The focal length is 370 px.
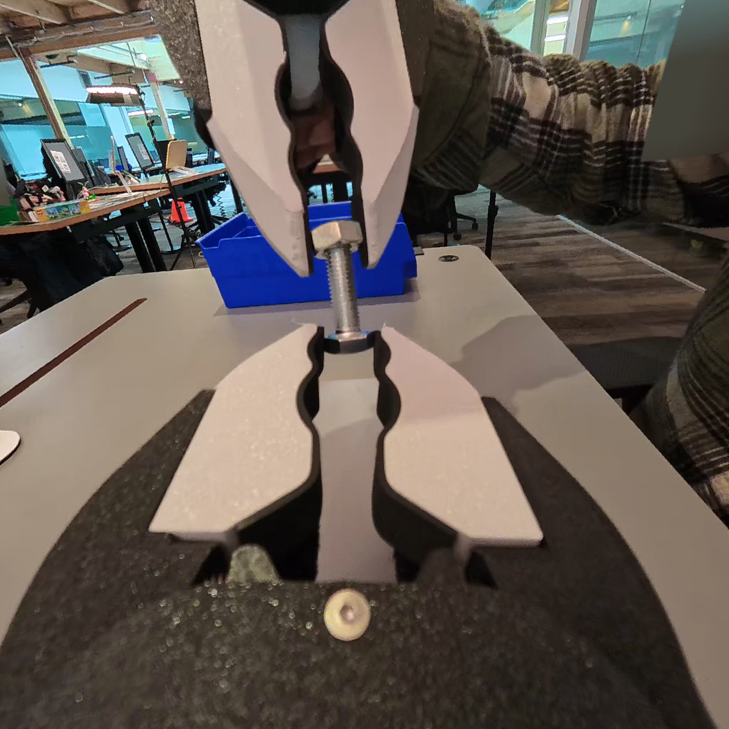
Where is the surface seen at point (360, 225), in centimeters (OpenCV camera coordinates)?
(-0.2, -4.8, 12.6)

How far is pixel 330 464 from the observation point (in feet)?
0.899

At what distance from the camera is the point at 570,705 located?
44 millimetres

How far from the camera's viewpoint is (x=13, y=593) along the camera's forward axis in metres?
0.208

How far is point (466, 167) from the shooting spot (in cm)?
28.0

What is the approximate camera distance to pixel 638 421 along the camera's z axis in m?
0.389

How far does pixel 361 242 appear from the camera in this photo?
0.409 feet

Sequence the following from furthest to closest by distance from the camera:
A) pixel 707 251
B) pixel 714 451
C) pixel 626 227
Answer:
pixel 626 227, pixel 707 251, pixel 714 451

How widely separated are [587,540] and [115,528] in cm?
8.0

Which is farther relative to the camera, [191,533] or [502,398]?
[502,398]

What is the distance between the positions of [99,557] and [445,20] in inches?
11.77

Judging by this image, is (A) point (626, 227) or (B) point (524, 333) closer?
(B) point (524, 333)

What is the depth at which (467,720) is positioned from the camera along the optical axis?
4.2 centimetres

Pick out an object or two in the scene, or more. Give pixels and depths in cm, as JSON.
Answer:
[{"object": "grey table", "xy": [100, 371], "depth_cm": 42.0}, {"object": "bolt", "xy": [344, 294], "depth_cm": 12.7}, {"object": "plaid sleeve", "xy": [557, 116], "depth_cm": 27.6}, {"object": "nut", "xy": [337, 235], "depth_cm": 11.8}]

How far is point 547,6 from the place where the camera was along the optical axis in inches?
151.35

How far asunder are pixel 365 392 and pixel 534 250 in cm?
314.3

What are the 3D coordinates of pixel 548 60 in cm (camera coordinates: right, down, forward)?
(13.7, -23.0, 28.3)

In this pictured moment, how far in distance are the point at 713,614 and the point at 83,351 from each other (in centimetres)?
61.5
